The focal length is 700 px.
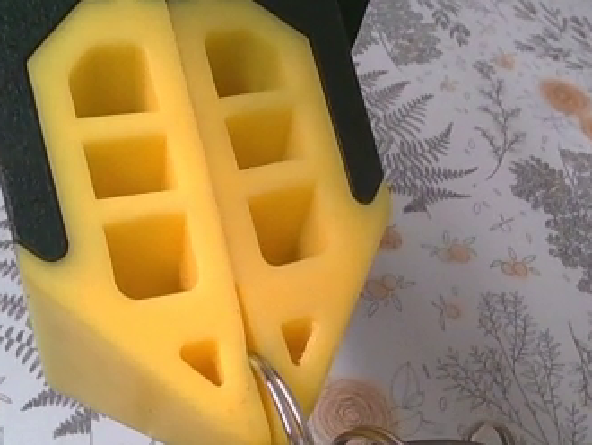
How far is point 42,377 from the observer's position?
31.4 cm

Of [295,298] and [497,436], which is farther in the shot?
[497,436]

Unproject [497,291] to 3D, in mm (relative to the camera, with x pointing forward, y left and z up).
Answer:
(394, -115, -39)

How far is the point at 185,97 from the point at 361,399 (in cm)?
26.5

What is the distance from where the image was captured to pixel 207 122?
96mm

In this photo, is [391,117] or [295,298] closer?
[295,298]

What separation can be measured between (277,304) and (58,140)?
0.034 meters

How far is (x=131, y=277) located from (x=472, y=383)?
11.41 inches

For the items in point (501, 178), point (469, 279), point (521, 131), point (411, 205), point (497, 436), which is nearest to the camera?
point (497, 436)

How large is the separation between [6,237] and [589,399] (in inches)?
12.31

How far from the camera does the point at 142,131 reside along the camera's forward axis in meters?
0.091

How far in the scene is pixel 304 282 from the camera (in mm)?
94

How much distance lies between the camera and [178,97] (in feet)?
0.309

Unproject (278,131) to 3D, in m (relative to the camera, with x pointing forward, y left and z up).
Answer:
(0.103, 0.002, 0.013)

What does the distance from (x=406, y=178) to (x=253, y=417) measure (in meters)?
0.366

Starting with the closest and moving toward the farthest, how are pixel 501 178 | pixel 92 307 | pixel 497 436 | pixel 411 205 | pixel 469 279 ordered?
pixel 92 307 < pixel 497 436 < pixel 469 279 < pixel 411 205 < pixel 501 178

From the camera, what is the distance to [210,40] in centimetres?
10.1

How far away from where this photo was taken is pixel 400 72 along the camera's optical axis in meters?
0.514

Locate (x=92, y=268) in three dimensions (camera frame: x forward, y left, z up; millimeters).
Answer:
(85, 25, -6)

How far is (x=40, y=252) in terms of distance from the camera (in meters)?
0.084

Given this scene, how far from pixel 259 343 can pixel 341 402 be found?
10.01 inches

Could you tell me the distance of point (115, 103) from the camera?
100 millimetres

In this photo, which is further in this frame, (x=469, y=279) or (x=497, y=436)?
(x=469, y=279)
